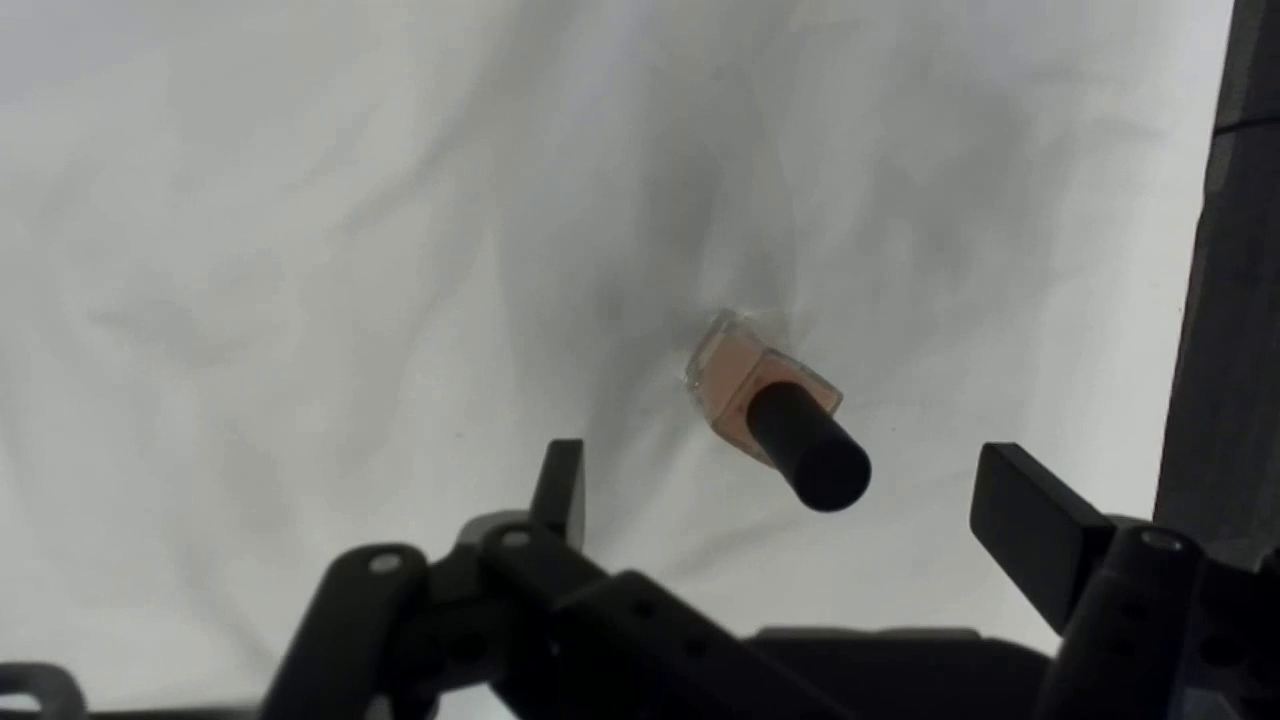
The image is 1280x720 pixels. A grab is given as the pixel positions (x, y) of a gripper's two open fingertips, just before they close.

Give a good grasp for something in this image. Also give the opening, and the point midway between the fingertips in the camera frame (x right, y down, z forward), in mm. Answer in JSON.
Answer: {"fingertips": [[721, 477], [851, 373]], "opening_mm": 43, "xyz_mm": [37, 16, 190]}

